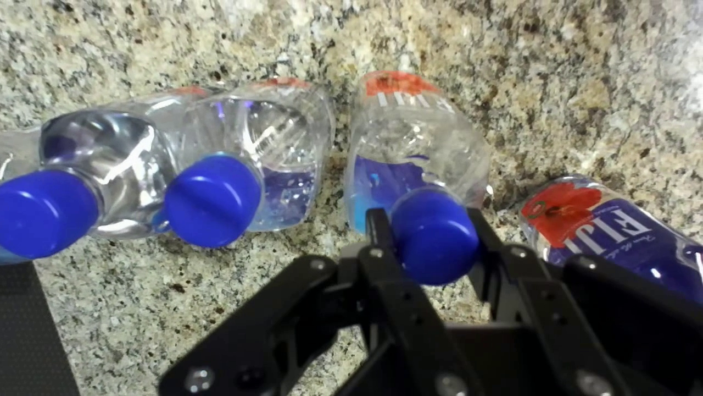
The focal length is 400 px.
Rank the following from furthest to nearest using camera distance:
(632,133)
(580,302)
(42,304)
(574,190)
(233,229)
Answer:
1. (42,304)
2. (632,133)
3. (574,190)
4. (233,229)
5. (580,302)

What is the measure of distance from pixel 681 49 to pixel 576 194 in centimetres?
12.6

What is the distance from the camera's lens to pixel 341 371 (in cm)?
39.1

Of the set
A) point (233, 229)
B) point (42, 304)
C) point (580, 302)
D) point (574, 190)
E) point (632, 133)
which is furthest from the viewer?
point (42, 304)

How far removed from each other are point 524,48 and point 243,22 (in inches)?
7.83

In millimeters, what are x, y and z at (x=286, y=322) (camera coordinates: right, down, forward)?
(-16, 30, 97)

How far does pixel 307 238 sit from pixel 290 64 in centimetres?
14.0

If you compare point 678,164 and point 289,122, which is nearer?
point 289,122

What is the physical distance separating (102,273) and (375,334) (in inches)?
13.69

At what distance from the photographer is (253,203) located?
0.486 feet

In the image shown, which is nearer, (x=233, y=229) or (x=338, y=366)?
(x=233, y=229)

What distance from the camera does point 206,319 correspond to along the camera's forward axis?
37.6cm

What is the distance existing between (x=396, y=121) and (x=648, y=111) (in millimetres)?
221

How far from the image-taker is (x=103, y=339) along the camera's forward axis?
389 mm

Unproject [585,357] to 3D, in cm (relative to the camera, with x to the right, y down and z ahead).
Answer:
(4.3, 2.9, 7.5)

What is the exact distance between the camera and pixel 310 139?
0.187 meters

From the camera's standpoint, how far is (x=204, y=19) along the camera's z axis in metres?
0.284

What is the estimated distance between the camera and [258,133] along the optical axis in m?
0.173

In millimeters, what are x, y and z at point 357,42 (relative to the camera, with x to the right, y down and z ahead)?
(2, -111, 286)

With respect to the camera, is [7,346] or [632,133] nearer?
[632,133]

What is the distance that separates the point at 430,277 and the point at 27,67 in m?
0.337

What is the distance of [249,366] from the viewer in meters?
0.083

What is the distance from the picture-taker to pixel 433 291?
0.356m
